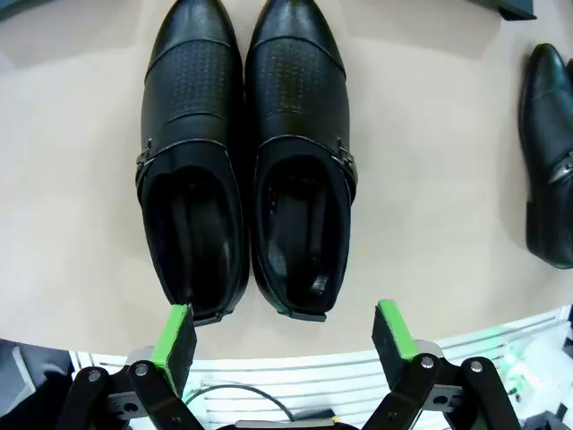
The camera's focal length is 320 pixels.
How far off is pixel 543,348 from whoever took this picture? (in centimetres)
49.2

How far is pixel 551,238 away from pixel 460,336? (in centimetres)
29.8

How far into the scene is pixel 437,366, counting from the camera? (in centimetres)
9.0

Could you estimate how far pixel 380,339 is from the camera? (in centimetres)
12.5

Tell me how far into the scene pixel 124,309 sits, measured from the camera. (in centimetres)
29.3

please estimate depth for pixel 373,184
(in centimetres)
29.8

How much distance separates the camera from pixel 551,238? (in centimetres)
27.9

